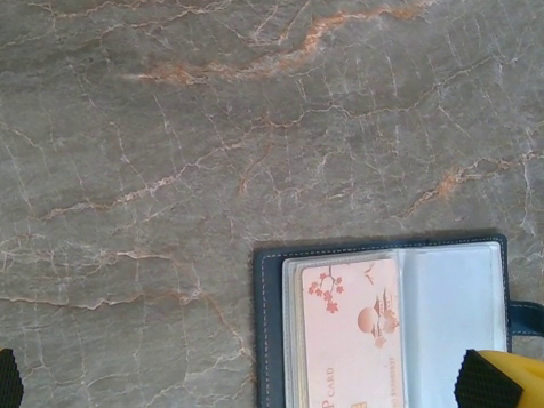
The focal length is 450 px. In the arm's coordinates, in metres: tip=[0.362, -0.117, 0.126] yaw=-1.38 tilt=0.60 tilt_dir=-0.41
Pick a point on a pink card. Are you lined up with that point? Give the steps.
Pink card: at (350, 297)
Going straight down, the gripper lands at: (147, 292)
Gap right in the picture ≈ 0.096 m
Gap up in the picture ≈ -0.007 m
Picture right, in the arm's axes = (cos(yaw), sin(yaw)) = (cos(-1.38), sin(-1.38)) = (0.190, -0.982)
Picture up, in the arm's axes = (-sin(yaw), cos(yaw)) = (0.982, 0.190)
Move = gap right × picture right + gap up × picture up = 0.096 × (0.190, -0.982) + (-0.007) × (0.982, 0.190) = (0.011, -0.096) m
Goal = tip + move = (0.362, -0.117) + (0.011, -0.096) = (0.373, -0.213) m
Length of the move = √(0.011² + (-0.096)²) = 0.097 m
Lined up (within 0.02 m)? 0.097 ≥ 0.02, so no
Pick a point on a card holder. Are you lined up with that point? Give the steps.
Card holder: at (524, 318)
Going straight down, the gripper lands at: (147, 292)
Gap right in the picture ≈ 0.216 m
Gap up in the picture ≈ -0.030 m
Picture right, in the arm's axes = (cos(yaw), sin(yaw)) = (cos(-1.38), sin(-1.38)) = (0.190, -0.982)
Picture up, in the arm's axes = (-sin(yaw), cos(yaw)) = (0.982, 0.190)
Move = gap right × picture right + gap up × picture up = 0.216 × (0.190, -0.982) + (-0.030) × (0.982, 0.190) = (0.012, -0.218) m
Goal = tip + move = (0.362, -0.117) + (0.012, -0.218) = (0.374, -0.335) m
Length of the move = √(0.012² + (-0.218)²) = 0.218 m
Lined up (within 0.02 m)? 0.218 ≥ 0.02, so no
